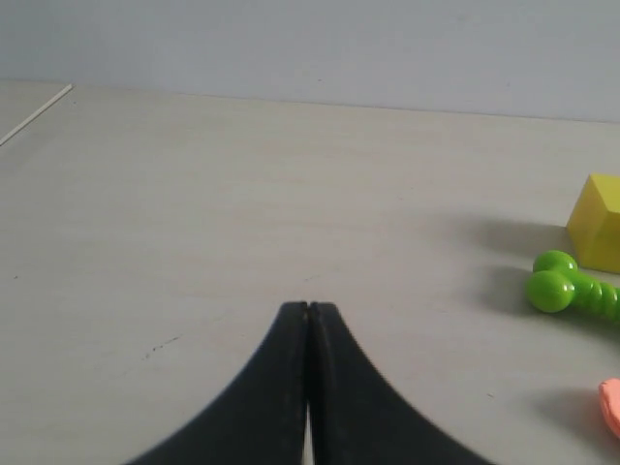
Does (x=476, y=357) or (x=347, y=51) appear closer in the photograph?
(x=476, y=357)

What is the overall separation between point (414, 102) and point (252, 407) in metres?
0.620

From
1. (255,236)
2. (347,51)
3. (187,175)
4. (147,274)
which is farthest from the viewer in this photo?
(347,51)

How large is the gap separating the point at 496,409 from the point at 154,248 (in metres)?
0.279

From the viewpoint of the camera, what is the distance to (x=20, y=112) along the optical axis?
1.949 ft

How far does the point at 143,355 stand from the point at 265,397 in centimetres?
26.6

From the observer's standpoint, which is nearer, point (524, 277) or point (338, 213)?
point (524, 277)

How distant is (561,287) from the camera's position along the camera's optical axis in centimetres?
34.3

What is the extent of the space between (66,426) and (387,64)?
52.5 centimetres

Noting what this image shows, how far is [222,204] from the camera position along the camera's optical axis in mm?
454

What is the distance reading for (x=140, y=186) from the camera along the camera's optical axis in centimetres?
47.4

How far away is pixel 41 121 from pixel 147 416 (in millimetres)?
439

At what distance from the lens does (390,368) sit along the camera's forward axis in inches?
12.30

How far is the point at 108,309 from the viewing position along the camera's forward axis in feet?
1.125

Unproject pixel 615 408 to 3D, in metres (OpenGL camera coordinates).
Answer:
(0.174, -0.112, -0.272)

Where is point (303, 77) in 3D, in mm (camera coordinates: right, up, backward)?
(-6, 178, -639)

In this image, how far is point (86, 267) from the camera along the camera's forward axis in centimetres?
37.6

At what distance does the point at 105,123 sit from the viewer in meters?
0.581

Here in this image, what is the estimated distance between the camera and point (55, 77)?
66.8 centimetres

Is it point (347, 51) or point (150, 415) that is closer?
point (150, 415)

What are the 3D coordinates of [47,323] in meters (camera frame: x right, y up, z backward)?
(-0.179, -0.077, -0.331)

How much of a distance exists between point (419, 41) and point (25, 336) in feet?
1.711

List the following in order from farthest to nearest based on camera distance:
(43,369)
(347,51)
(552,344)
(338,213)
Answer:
(347,51) > (338,213) > (552,344) > (43,369)
